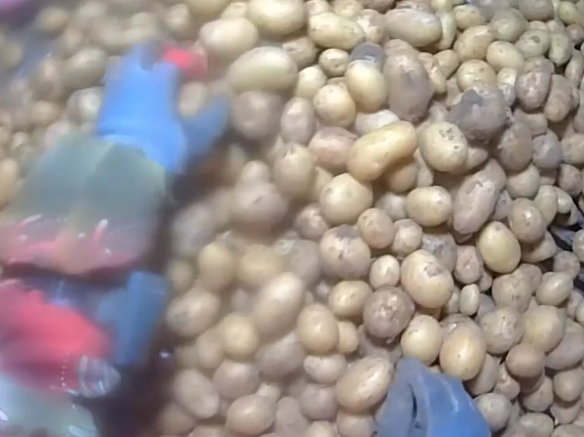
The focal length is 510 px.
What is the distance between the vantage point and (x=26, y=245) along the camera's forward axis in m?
0.292

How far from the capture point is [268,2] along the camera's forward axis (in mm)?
440

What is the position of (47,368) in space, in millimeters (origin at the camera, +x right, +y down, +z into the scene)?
(-144, 90, 268)

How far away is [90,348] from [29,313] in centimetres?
4.5

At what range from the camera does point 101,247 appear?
312 mm

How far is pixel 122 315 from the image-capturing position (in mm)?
326

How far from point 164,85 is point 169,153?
0.060 m

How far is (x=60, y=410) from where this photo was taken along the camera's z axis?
252 millimetres

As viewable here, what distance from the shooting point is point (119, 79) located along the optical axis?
0.391 meters

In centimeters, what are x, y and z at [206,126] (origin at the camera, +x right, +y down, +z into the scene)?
(-6.8, -7.4, 39.9)

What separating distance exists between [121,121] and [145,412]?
274 mm

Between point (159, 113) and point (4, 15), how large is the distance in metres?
0.378

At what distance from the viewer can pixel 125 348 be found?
0.326m

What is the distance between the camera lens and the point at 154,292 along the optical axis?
0.345 m

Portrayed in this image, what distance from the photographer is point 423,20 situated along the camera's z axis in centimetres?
51.7

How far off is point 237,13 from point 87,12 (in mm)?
203

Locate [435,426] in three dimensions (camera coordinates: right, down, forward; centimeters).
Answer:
(11.7, 16.4, 37.0)
